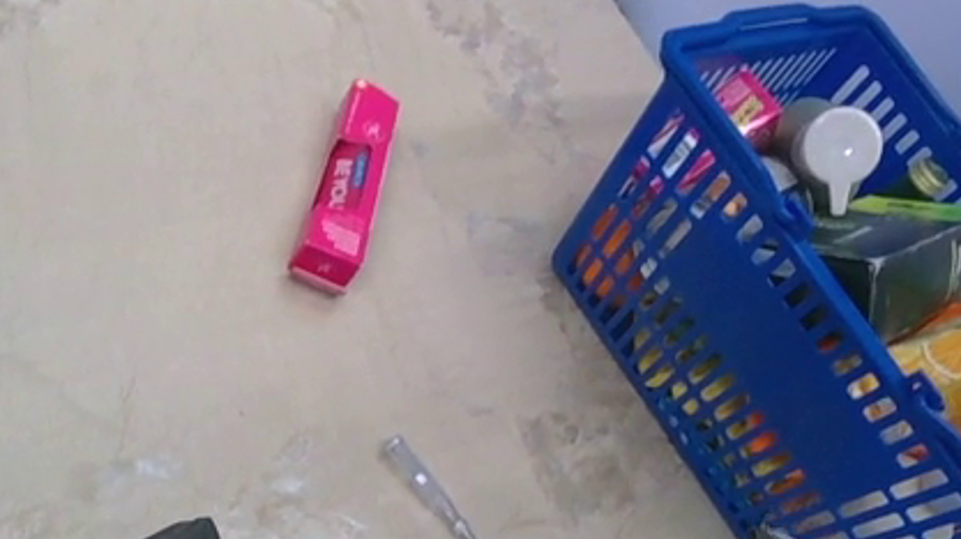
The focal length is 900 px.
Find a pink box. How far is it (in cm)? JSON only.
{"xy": [330, 254], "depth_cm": 55.3}
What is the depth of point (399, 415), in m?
0.563
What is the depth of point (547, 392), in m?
0.631
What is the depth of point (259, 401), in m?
0.519
